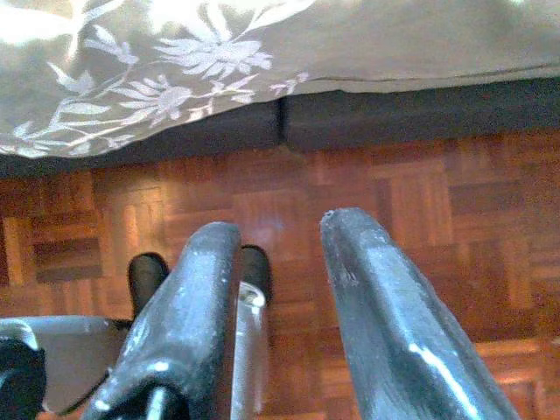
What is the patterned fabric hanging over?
A dark base
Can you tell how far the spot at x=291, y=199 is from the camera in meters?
0.692m.
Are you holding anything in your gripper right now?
No, the gripper is open and there is nothing between its fingers.
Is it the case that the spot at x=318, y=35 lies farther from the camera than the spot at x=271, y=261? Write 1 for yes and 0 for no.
0
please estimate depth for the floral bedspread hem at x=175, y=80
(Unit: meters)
0.308m.
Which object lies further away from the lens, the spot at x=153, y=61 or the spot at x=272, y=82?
The spot at x=272, y=82.
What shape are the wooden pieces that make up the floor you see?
Rectangular strips
